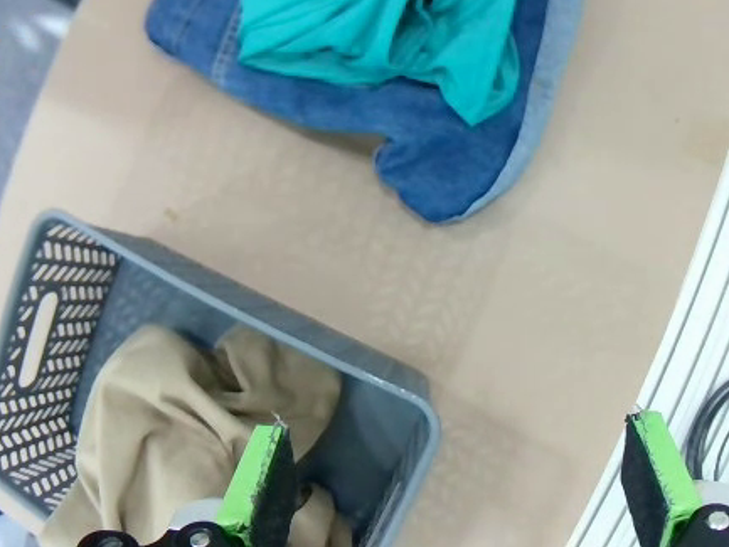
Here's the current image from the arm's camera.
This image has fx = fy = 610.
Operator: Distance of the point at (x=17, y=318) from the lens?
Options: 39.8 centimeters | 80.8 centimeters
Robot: 39.8 centimeters
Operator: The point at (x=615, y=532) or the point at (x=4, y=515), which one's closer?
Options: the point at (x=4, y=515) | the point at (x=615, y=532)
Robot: the point at (x=615, y=532)
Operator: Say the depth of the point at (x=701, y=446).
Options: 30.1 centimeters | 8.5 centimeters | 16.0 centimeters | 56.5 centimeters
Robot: 56.5 centimeters
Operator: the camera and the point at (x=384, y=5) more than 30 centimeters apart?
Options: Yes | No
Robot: Yes
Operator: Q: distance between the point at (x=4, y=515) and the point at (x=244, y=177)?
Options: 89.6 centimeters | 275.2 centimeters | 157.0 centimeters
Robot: 157.0 centimeters
